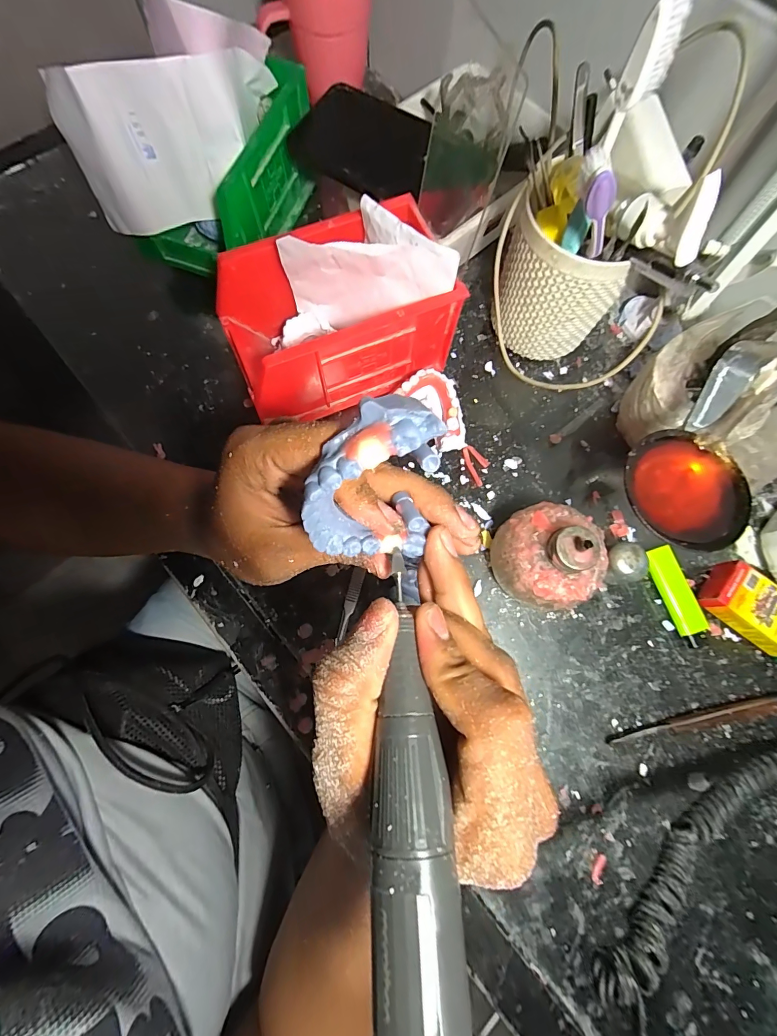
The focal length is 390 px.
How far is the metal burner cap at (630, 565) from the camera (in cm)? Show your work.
Edge pixels: (628, 541), (628, 583)
True size ≈ 3.3 cm
Size in pixels = 583 - 541 = 42 px
Depth = focal length × true size / size in pixels = 390 × 3.3 / 42 = 30.6 cm
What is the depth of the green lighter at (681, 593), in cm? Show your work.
Edge pixels: (653, 548), (696, 635)
True size ≈ 7.6 cm
Size in pixels = √((696 - 653)² + (635 - 548)²) = 97 px
Depth = focal length × true size / size in pixels = 390 × 7.6 / 97 = 30.6 cm
